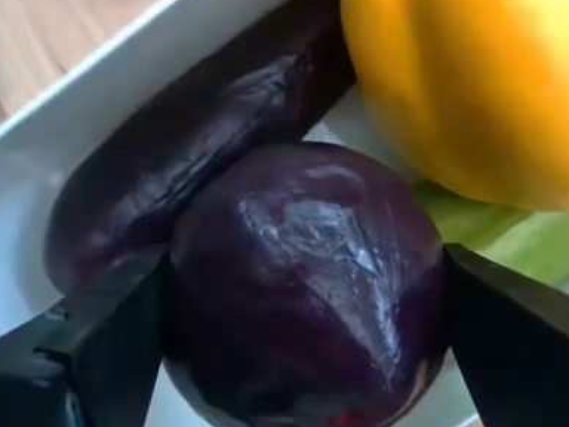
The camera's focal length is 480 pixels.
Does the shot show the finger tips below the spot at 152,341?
No

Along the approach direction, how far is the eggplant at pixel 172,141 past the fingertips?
3.5 centimeters

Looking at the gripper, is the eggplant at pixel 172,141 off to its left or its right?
Left

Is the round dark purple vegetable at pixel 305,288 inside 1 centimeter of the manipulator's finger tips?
No

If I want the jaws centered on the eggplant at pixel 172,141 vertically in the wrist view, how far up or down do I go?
Up by 2.0 centimeters

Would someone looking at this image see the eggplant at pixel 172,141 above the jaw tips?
Yes

